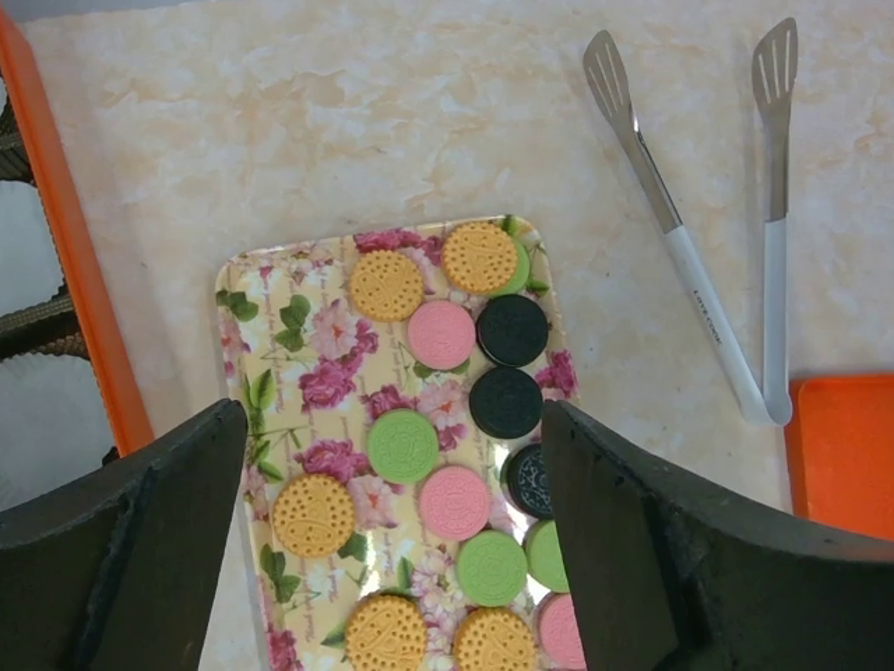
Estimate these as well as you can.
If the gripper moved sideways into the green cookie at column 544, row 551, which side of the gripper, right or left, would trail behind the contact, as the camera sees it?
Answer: left
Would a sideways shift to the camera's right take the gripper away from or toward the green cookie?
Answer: toward
